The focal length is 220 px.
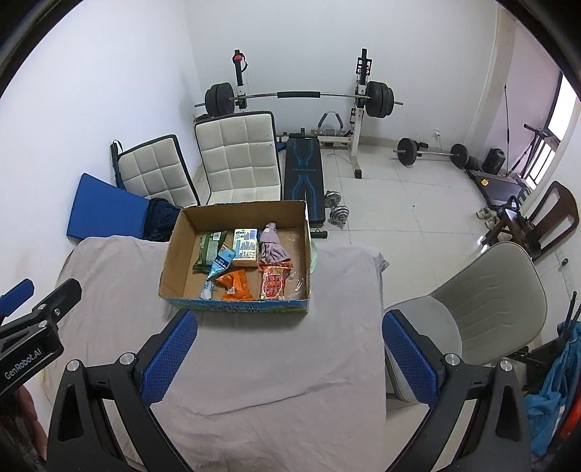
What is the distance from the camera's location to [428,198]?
1.716 metres

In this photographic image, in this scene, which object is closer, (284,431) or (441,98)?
(284,431)

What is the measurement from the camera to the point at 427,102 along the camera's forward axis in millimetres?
1606

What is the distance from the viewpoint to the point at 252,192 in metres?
1.188

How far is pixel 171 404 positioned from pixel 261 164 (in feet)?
3.568

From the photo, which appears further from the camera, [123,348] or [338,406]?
[123,348]

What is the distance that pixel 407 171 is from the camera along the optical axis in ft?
6.301

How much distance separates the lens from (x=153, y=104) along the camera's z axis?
108.9cm

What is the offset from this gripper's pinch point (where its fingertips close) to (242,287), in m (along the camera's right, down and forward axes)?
(-0.109, 0.059, 0.375)

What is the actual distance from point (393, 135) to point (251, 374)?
8.259 feet

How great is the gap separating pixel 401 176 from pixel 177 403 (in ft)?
7.419

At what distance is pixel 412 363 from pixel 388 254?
1.467 metres

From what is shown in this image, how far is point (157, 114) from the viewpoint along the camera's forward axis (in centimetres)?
116.8

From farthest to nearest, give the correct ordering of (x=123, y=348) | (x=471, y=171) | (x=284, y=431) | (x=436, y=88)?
(x=471, y=171) > (x=436, y=88) > (x=123, y=348) > (x=284, y=431)

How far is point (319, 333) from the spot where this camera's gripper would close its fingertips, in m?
0.395

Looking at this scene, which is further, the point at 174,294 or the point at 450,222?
the point at 450,222

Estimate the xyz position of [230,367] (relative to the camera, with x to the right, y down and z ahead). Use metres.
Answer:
(-0.131, 0.274, 0.441)

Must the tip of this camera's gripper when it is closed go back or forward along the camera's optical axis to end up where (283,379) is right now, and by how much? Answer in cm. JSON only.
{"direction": "forward", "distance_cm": 29.5}

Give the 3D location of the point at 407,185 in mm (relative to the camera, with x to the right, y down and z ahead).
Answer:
(1095, -559, 1801)

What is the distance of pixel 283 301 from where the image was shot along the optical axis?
419mm

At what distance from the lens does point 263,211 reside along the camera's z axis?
57.4cm

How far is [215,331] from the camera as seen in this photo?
1.608 ft

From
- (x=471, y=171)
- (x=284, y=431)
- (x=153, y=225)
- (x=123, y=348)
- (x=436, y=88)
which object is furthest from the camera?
(x=471, y=171)

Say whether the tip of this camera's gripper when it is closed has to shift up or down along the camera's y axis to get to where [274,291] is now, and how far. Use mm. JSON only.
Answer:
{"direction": "down", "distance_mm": 67}

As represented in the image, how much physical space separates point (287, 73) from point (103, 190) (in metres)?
1.697

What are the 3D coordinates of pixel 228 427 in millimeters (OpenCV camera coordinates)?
(-133, 398, 360)

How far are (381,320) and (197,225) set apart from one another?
0.563m
